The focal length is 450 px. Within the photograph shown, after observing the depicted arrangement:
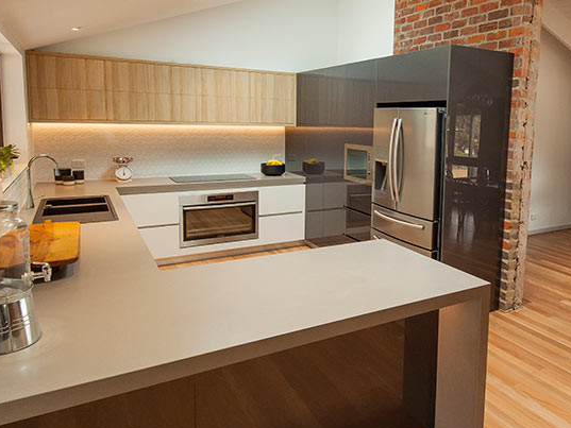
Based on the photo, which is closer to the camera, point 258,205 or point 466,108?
point 466,108

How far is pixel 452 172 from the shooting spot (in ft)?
11.0

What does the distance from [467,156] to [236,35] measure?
3.45m

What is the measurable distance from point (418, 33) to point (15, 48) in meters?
3.46

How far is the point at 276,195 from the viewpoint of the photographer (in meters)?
5.30

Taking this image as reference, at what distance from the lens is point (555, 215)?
632 cm

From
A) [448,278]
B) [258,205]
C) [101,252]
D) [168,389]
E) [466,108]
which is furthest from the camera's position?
[258,205]

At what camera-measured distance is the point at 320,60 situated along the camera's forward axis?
5.99 m

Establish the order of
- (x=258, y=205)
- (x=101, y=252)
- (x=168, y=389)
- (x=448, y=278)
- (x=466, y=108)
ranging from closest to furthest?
(x=168, y=389)
(x=448, y=278)
(x=101, y=252)
(x=466, y=108)
(x=258, y=205)

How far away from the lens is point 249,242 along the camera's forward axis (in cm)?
533

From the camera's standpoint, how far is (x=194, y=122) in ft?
17.3

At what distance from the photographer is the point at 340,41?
591 centimetres

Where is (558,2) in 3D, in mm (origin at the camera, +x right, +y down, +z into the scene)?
(3275, -2542, 4749)

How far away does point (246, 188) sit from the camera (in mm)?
5157

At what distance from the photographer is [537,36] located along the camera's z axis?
10.7ft

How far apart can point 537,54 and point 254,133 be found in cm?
356

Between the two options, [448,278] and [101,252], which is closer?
[448,278]

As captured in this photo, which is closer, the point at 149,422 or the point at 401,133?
the point at 149,422

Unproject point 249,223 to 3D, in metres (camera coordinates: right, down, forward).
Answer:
(-0.37, 0.09, 5.27)

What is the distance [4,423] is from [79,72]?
13.8 ft

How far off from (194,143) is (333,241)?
2.06m

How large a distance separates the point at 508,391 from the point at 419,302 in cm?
137

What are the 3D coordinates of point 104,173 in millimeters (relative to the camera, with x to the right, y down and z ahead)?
(-1927, -475, 5342)
